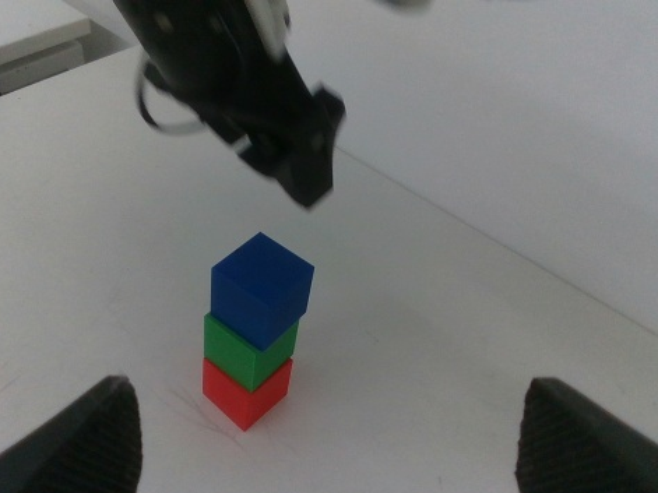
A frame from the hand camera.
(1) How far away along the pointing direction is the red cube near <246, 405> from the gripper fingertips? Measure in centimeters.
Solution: 31.6 cm more.
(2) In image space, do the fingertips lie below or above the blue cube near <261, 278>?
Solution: The fingertips appear below the blue cube near <261, 278> in the 2D image.
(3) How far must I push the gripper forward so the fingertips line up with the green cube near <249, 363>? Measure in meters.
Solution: The green cube near <249, 363> is 0.293 m ahead.
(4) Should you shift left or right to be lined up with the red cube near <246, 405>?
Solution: The answer is left.
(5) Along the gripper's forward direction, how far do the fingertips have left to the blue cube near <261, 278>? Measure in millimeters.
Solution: Around 281 mm to go.
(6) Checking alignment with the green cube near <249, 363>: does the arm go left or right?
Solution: My answer: left.
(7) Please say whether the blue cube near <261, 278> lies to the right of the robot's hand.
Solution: No
